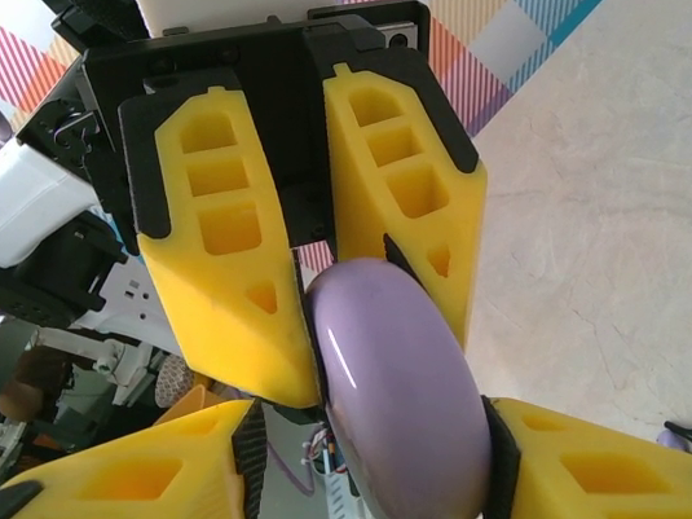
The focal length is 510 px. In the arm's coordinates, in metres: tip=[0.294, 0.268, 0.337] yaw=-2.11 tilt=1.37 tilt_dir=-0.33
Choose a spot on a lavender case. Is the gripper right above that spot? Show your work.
Lavender case: at (399, 400)
Where the gripper would land: (368, 425)
Gap right in the picture ≈ 0.020 m
Gap up in the picture ≈ -0.008 m (measured in the arm's xy plane; from this camera angle, the point appears above the landing spot)
Picture right, in the arm's axes = (cos(yaw), sin(yaw)) = (cos(-2.11), sin(-2.11)) = (-0.513, -0.858)
Picture up, in the arm's axes = (-sin(yaw), cos(yaw)) = (0.858, -0.513)
Move = gap right × picture right + gap up × picture up = 0.020 × (-0.513, -0.858) + (-0.008) × (0.858, -0.513) = (-0.017, -0.013) m
Goal = tip + move = (0.294, 0.268) + (-0.017, -0.013) = (0.277, 0.255) m
Distance to move = √((-0.017)² + (-0.013)²) = 0.021 m
Lined up (within 0.02 m)? 0.021 ≥ 0.02, so no
